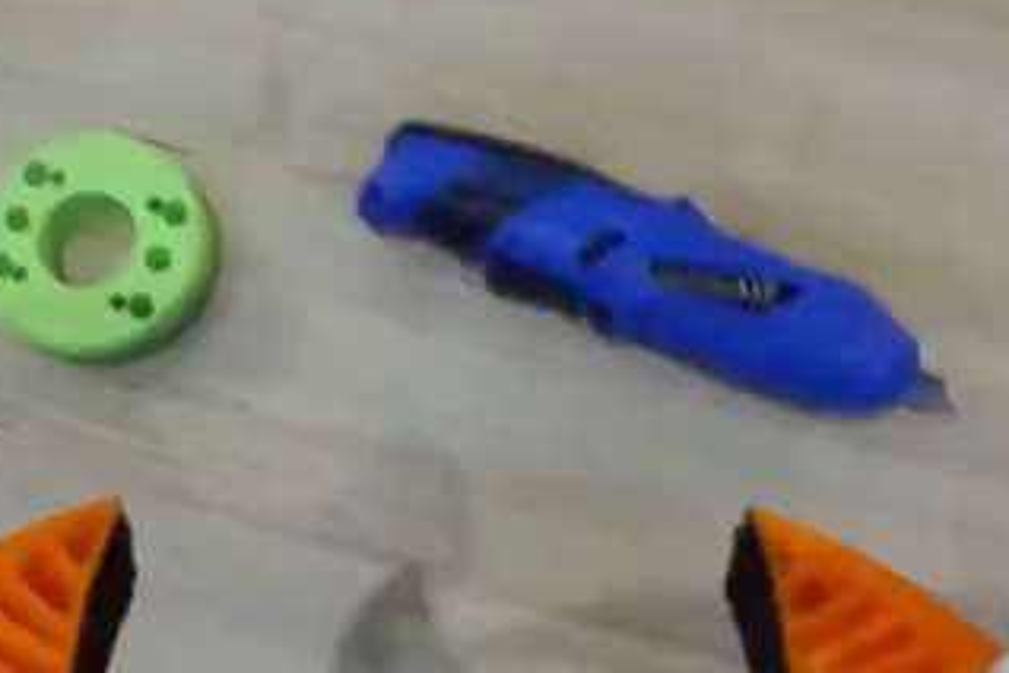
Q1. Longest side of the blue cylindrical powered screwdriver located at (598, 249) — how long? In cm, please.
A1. About 21.8 centimetres, I think.

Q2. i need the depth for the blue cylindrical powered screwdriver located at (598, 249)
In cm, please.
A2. The camera is 40.3 centimetres from the blue cylindrical powered screwdriver located at (598, 249).

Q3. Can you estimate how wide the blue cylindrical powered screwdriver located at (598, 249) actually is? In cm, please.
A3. I'd estimate 5.3 centimetres.

